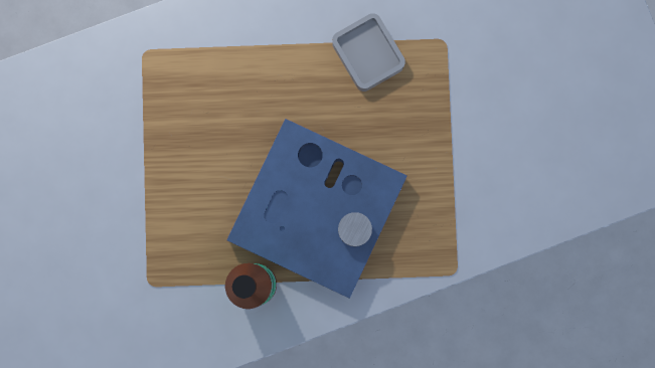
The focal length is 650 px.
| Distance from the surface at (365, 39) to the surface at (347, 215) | 27 cm |
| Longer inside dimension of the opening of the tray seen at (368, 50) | 8 cm |
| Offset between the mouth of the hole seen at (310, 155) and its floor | 2 cm |
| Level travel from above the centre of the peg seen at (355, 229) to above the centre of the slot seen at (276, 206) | 12 cm |
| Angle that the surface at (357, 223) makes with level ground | 0 deg |
